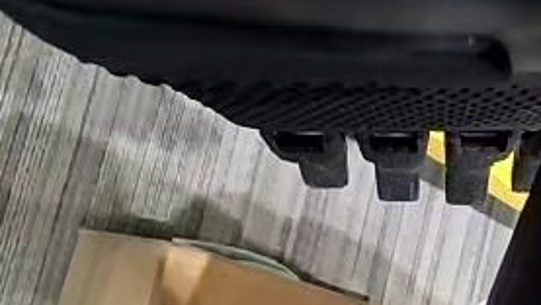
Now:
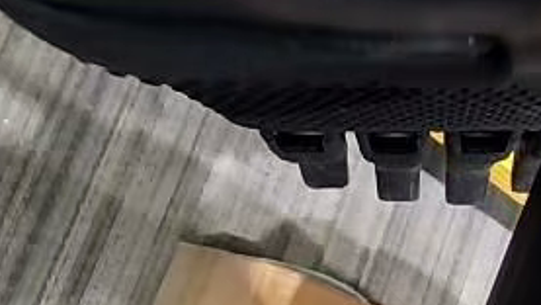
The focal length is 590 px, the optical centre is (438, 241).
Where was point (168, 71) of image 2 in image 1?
on the gripper
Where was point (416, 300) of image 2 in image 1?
[347, 267]
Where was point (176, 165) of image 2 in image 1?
[66, 147]
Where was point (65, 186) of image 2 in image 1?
out of view
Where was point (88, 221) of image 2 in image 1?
out of view
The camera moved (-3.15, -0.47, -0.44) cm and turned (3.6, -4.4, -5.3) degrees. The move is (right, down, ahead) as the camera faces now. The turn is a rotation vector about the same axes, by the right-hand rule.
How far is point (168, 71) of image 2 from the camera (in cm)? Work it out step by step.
Match in image 1: it moves with the camera, so can't triangulate
Estimated depth: about 6.6 cm
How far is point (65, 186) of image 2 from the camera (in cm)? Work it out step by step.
Match in image 1: out of view, so can't triangulate
Estimated depth: about 48.2 cm
